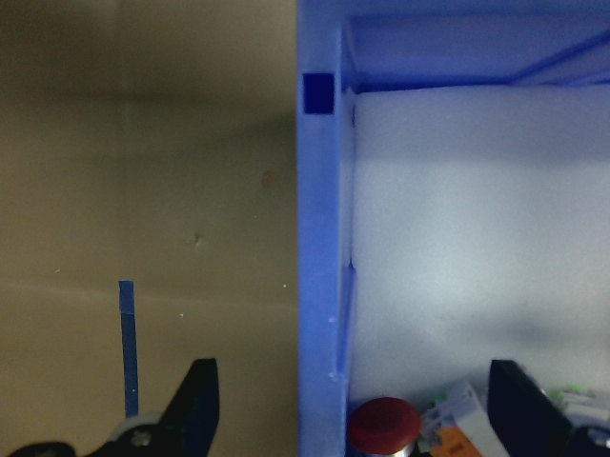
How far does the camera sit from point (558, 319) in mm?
229

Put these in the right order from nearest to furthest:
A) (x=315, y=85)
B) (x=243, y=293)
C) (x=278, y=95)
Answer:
(x=315, y=85)
(x=278, y=95)
(x=243, y=293)

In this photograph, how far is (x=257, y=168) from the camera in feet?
0.85

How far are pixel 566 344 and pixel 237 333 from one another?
186mm

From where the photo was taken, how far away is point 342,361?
0.14 meters

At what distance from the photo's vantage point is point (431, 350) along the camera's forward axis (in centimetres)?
24.1

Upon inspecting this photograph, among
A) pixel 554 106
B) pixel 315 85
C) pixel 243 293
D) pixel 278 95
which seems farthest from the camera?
pixel 243 293

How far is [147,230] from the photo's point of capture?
0.27 m

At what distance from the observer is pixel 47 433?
1.022 ft

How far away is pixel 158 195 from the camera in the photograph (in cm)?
26.9

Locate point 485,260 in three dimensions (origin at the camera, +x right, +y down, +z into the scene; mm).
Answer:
(92, 16, 231)

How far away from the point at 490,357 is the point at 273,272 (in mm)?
130

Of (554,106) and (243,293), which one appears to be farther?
(243,293)

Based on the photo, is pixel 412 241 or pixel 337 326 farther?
pixel 412 241

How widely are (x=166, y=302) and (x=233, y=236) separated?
0.06 metres

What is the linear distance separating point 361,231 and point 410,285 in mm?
39

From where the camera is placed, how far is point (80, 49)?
0.26 meters

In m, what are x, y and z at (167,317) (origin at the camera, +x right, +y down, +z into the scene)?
(-0.091, 0.057, 0.283)

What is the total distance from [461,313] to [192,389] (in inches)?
6.34

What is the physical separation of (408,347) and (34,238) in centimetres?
24.4

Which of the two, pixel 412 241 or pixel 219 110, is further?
pixel 219 110

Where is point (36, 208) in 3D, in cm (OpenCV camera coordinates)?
(-17.4, -1.3, 28.1)

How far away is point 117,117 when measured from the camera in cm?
26.4
